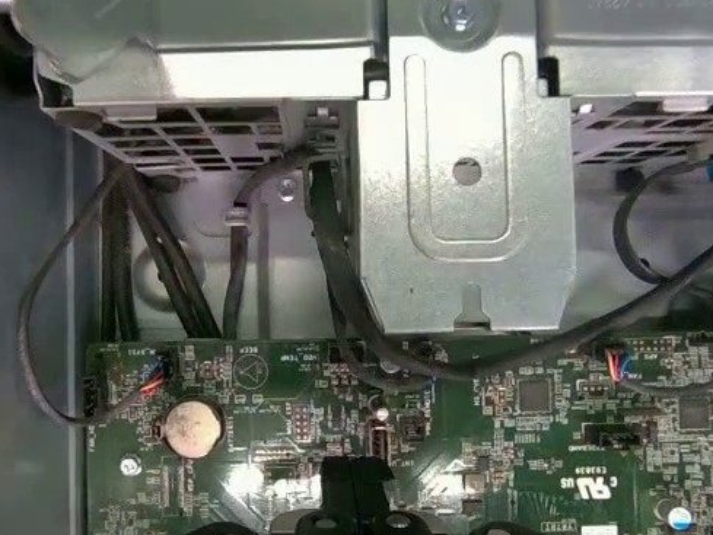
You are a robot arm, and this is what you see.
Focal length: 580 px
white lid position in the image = White lid not found.
the coin battery depth estimate = 7.9 in.
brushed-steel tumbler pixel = No brushed-steel tumbler in view.
